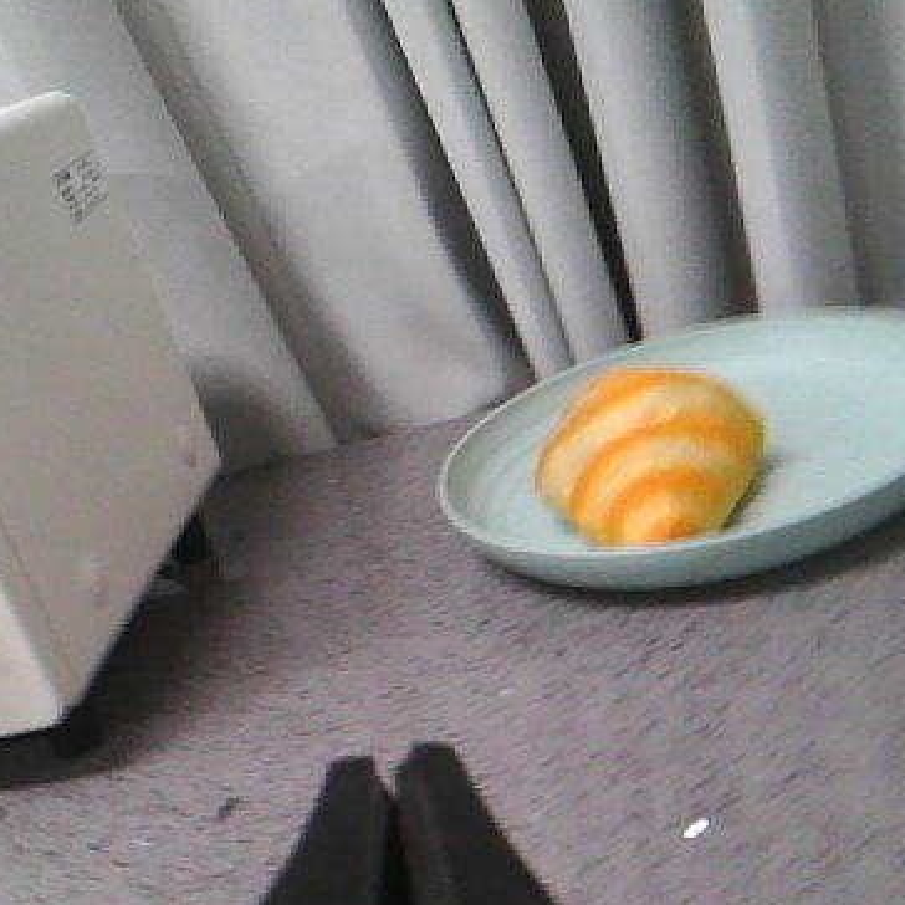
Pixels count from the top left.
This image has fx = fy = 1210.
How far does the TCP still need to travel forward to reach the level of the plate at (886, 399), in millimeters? Approximately 360 millimeters.
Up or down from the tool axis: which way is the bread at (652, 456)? Down.
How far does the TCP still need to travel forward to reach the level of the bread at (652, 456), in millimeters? Approximately 305 millimeters.
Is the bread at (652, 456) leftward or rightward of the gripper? Right.
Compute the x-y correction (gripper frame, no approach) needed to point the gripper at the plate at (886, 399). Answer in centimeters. Right 19.5 centimeters; down 5.5 centimeters.
